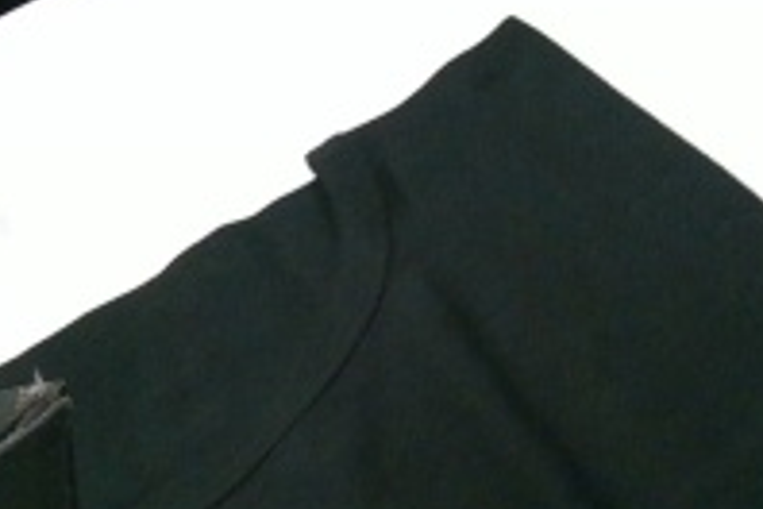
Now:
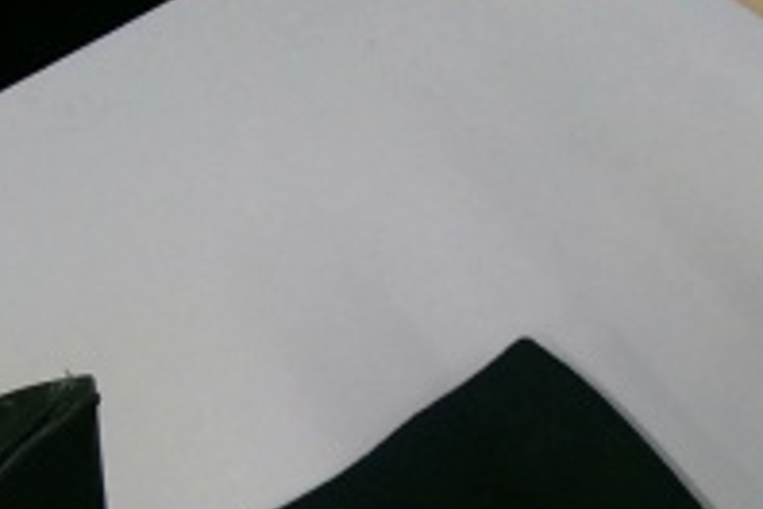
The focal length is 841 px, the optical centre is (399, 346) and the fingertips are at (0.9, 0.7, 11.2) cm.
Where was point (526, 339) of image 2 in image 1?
[513, 18]
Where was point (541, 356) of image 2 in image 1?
[529, 33]
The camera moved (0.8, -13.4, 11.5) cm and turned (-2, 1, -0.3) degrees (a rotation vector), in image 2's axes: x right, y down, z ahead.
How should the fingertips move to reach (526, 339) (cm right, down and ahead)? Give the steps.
Match in image 1: (513, 18)
Lens distortion: small
With the camera's turn undone = (513, 18) rotated by (2, -1, 0.3) degrees = (501, -15)
Parallax in y = -15 - 339 = -354 px
Pixels from centre = -15 - 346 = -361 px
Depth = (focal length · move down - pixels from centre · move ahead) / parallax = (841 · (-13.4) - (-361) · 11.5) / (-354) = (-11269.4 - (-4151.5)) / (-354) = -7117.9 / (-354) = 20.1 cm
Right of the camera = (x - centre x) · depth / focal length = (526 - 399) · 20.1 / 841 = 3.0 cm
Down from the camera = (y - centre y) · depth / focal length = (339 - 346) · 20.1 / 841 = -0.2 cm
Offset = (right, down, depth) - fingertips = (3.0, -0.2, 20.1) - (0.9, 0.7, 11.2) = (2.1, -0.9, 8.9) cm
Between the fingers? no
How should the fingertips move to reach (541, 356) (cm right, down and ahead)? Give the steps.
Match in image 1: (529, 33)
Lens distortion: small
With the camera's turn undone = (529, 33) rotated by (2, -1, 0.3) degrees = (517, 1)
Parallax in y = 1 - 356 = -355 px
Pixels from centre = 1 - 346 = -345 px
Depth = (focal length · move down - pixels from centre · move ahead) / parallax = (841 · (-13.4) - (-345) · 11.5) / (-355) = (-11269.4 - (-3967.5)) / (-355) = -7301.9 / (-355) = 20.6 cm
Right of the camera = (x - centre x) · depth / focal length = (541 - 399) · 20.6 / 841 = 3.5 cm
Down from the camera = (y - centre y) · depth / focal length = (356 - 346) · 20.6 / 841 = 0.2 cm
Offset = (right, down, depth) - fingertips = (3.5, 0.2, 20.6) - (0.9, 0.7, 11.2) = (2.6, -0.5, 9.4) cm
Between the fingers? no
